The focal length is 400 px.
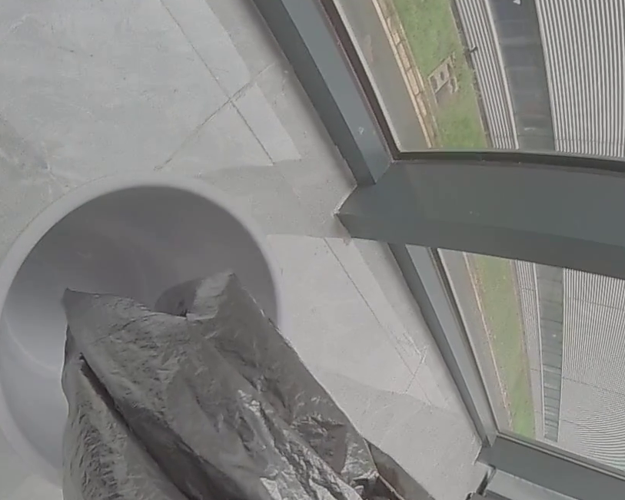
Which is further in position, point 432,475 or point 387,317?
point 432,475

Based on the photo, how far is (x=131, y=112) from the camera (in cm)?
47.2

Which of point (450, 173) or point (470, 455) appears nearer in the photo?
point (450, 173)

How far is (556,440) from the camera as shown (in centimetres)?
128.3

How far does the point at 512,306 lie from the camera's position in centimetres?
90.2

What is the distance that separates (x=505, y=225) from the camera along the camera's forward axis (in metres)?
0.521

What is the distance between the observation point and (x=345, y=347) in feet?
2.579

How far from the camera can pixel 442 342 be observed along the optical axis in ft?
3.413

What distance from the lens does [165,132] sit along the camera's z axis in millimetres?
506

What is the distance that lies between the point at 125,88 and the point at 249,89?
0.177 m

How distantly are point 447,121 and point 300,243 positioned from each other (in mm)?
316

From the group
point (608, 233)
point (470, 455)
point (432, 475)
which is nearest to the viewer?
point (608, 233)

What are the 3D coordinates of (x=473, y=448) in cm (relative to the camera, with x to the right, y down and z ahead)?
(70.2, 85.0, 149.6)

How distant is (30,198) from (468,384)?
122.8 centimetres

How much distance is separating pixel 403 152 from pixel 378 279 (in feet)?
0.874

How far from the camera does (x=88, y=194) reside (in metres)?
0.226

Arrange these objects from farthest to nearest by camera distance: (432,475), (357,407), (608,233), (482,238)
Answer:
(432,475) > (357,407) > (482,238) > (608,233)

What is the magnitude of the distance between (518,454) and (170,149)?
1.787m

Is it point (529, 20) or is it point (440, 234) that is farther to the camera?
point (440, 234)

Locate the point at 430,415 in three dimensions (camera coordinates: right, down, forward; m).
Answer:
(0.358, 0.497, 1.109)

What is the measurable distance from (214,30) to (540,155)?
1.638 feet

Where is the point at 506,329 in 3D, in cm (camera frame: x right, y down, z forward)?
(52.6, 19.8, 99.2)

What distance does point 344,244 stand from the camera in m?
0.757
